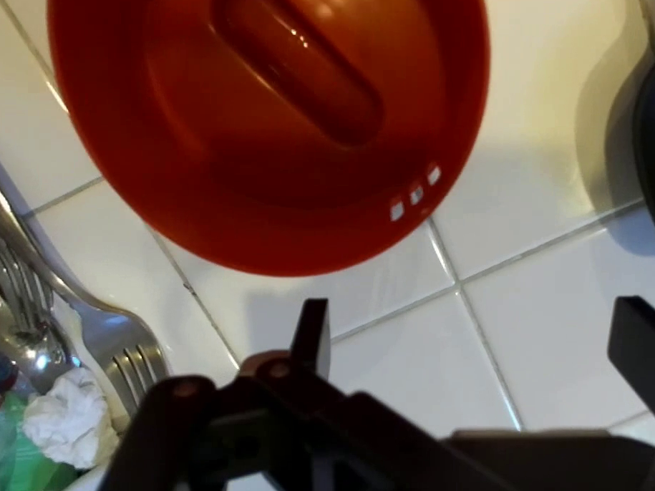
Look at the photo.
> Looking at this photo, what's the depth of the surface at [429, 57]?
20 cm
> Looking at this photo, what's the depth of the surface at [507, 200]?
23 cm
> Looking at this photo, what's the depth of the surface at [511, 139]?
22 cm
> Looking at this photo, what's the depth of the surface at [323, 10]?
20 cm
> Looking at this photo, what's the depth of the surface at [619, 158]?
22 cm
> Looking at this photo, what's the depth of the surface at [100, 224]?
24 cm
